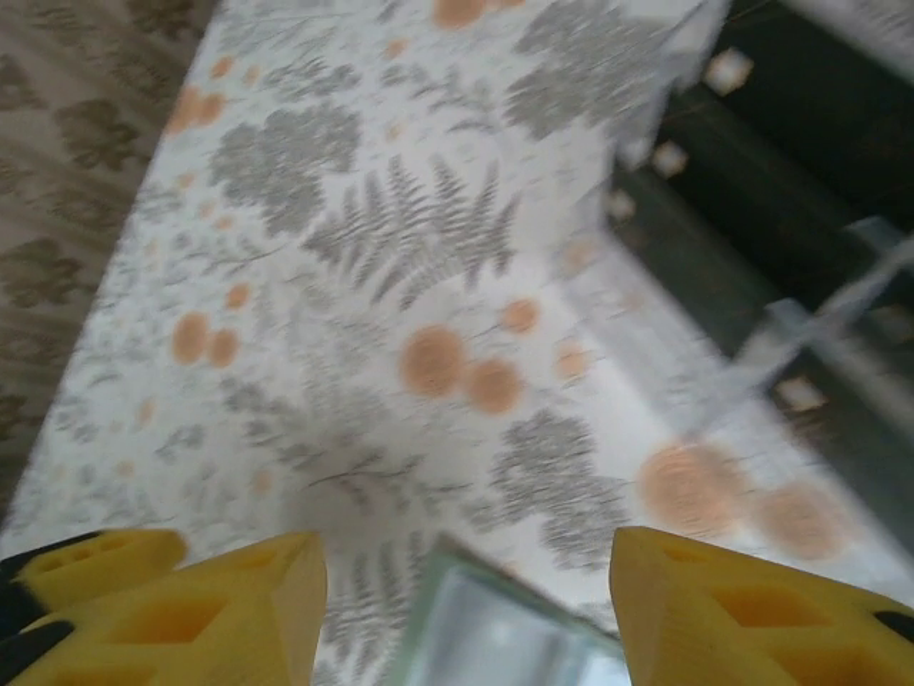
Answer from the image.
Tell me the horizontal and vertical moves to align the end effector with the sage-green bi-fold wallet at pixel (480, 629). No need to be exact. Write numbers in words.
right: one centimetre, down: sixteen centimetres

